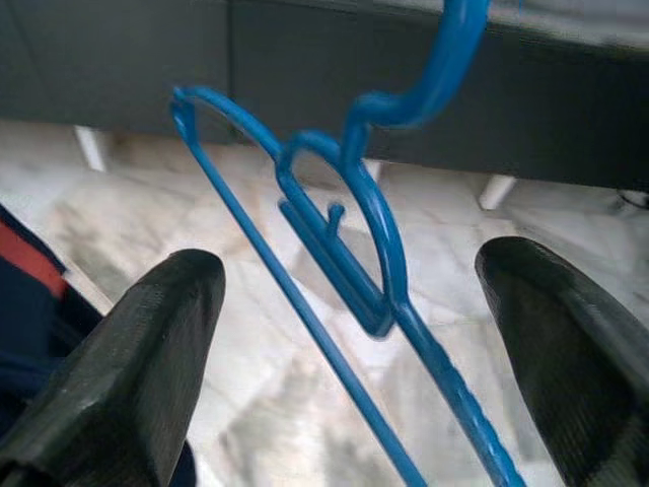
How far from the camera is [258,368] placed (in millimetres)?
864

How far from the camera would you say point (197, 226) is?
1.050m

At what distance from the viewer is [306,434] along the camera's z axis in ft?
2.633

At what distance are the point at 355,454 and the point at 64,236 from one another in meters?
0.821

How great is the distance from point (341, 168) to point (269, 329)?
2.757ft

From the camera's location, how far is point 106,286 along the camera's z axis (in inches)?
36.15

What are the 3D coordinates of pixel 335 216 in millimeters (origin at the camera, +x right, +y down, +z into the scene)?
(2, -9, 143)

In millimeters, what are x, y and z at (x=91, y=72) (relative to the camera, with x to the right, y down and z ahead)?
(-496, -352, 848)

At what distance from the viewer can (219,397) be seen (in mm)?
819

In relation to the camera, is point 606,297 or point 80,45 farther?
point 80,45

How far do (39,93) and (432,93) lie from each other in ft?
3.502

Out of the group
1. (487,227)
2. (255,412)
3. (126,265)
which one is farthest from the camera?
(487,227)

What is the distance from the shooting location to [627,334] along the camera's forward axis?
62 mm

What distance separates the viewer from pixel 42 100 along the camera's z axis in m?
0.888

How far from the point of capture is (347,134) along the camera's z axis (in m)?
0.106

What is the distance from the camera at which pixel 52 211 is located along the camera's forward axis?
3.311 ft

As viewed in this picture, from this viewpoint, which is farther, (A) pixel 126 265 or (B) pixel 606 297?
(A) pixel 126 265

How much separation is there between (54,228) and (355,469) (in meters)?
0.872

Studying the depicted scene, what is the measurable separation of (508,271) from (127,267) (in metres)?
1.004

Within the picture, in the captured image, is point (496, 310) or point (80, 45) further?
point (80, 45)

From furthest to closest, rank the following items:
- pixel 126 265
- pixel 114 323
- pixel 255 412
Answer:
pixel 126 265 > pixel 255 412 > pixel 114 323

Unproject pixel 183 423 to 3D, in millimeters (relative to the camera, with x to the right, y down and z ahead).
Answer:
(-27, 33, 76)

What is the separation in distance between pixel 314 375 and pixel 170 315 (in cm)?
84.9
